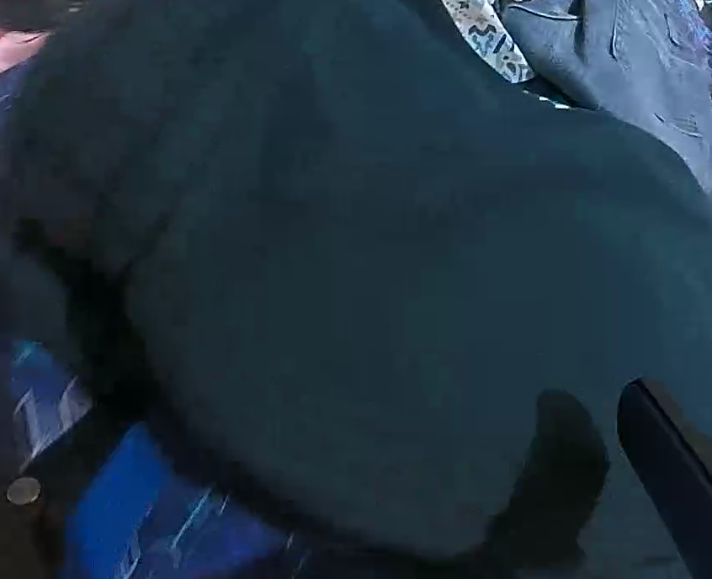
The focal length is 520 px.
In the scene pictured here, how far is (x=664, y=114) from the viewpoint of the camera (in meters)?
0.326

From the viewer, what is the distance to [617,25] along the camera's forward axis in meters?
0.327

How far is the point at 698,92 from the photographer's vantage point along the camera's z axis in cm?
38.4

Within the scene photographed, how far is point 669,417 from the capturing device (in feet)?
0.276

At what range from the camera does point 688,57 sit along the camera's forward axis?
40.7cm

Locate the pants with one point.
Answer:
[367,216]

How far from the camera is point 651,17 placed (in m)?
0.382

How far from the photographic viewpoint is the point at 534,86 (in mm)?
289

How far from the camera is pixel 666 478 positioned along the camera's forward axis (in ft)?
0.259
